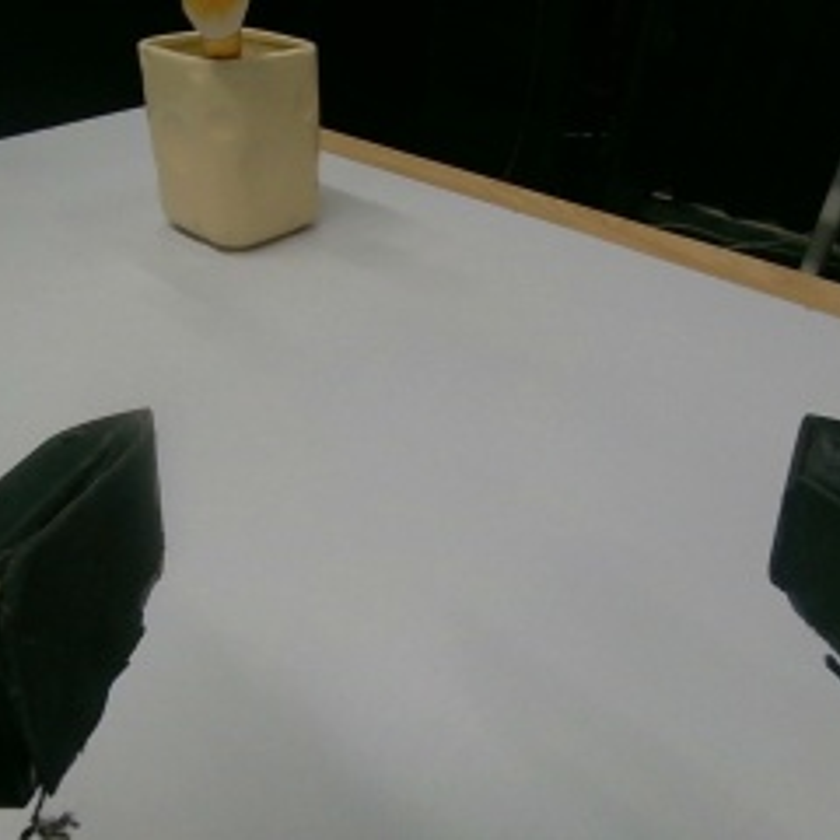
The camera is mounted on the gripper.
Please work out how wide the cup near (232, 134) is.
Approx. 97 mm.
